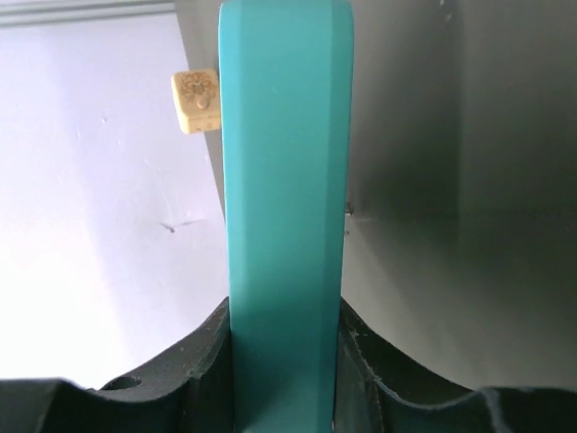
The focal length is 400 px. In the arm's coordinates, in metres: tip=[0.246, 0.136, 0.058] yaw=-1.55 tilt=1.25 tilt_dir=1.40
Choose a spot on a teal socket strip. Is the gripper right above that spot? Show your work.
Teal socket strip: at (282, 257)
Going straight down, the gripper lands at: (409, 274)
Error right in the picture ≈ 0.025 m (measured in the arm's xy plane; from this camera angle, the point appears left of the landing spot)
Error up in the picture ≈ 0.045 m
Picture right, in the arm's axes = (cos(yaw), sin(yaw)) = (cos(-1.55), sin(-1.55)) = (0.021, -1.000)
Picture up, in the arm's axes = (-sin(yaw), cos(yaw)) = (1.000, 0.021)
Move = error right × picture right + error up × picture up = 0.025 × (0.021, -1.000) + 0.045 × (1.000, 0.021) = (0.046, -0.024) m
Target = tip + move = (0.246, 0.136) + (0.046, -0.024) = (0.292, 0.112) m
Distance to move = √(0.046² + (-0.024)²) = 0.052 m
Lined up (within 0.02 m)? 0.052 ≥ 0.02, so no
